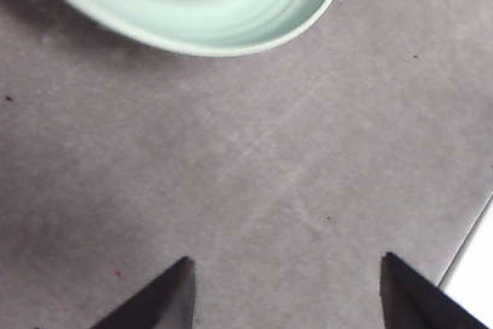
tool-frame move to the green plate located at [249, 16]: left: 3 centimeters, up: 2 centimeters, forward: 26 centimeters
